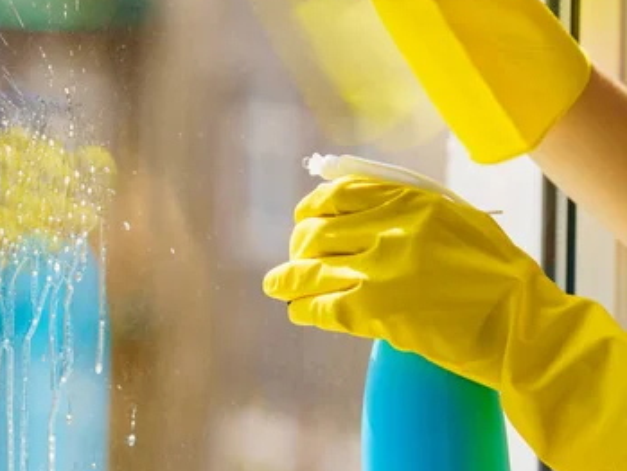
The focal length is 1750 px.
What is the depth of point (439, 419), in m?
0.934
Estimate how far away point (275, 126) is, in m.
1.077
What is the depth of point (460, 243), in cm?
93.9
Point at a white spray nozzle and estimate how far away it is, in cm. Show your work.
Location: (370, 171)
Edge pixels: (302, 160), (466, 202)
Size in the image = √((466 - 302)² + (202 - 160)²) = 169 px
Actual size ≈ 9.1 cm
Distance = focal length × actual size / size in the image = 1750 × 9.1 / 169 = 94.2 cm
